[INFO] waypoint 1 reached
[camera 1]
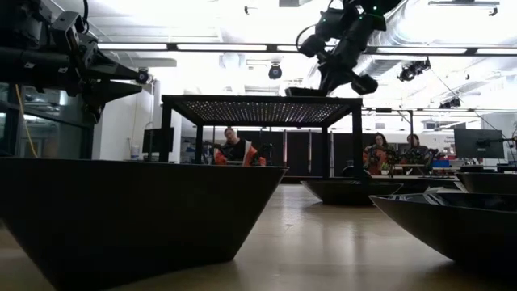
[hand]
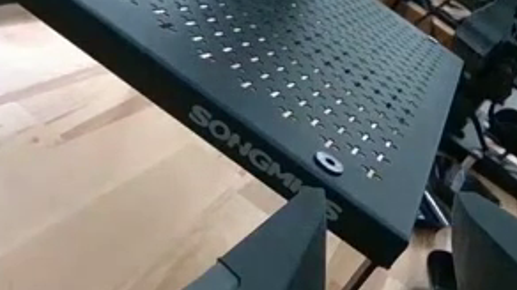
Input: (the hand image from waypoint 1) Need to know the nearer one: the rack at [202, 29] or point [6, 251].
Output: The rack at [202, 29] is in front.
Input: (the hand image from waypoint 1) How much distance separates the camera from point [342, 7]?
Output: That's 329 mm.
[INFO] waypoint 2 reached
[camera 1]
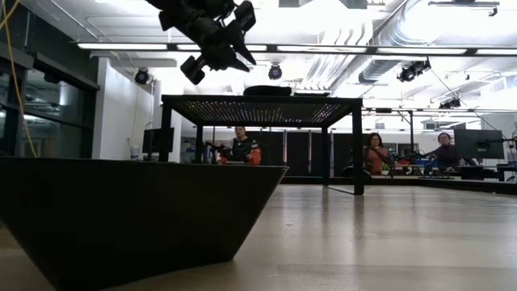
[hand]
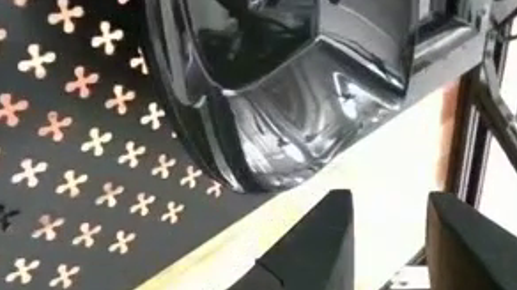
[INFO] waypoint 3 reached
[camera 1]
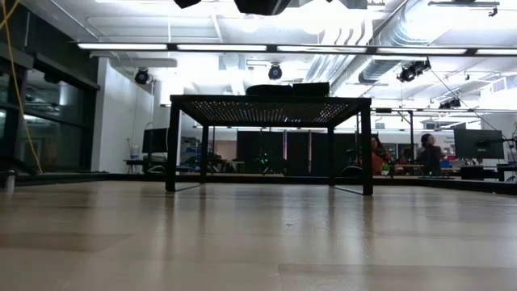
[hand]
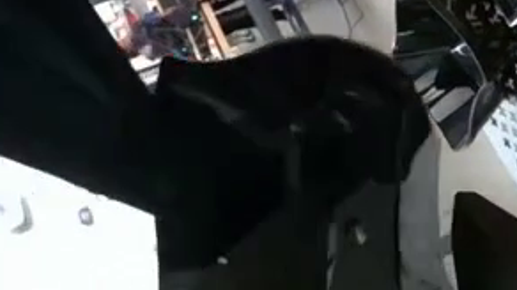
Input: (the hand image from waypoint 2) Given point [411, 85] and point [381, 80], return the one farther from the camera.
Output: Point [411, 85] lies farther out.
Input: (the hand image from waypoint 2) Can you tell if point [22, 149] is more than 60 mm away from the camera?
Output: Yes.
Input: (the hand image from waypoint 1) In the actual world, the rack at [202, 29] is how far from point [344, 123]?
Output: roughly 58 mm
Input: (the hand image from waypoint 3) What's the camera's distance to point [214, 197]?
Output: Looks like 152 mm.
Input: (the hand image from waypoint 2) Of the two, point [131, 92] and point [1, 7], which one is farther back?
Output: Point [131, 92] sits farther back.
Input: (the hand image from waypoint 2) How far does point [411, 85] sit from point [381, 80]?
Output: Looks like 67 mm.
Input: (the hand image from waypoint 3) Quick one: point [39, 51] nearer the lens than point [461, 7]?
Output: Yes.
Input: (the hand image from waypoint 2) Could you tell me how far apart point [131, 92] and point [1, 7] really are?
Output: Approximately 37 mm.
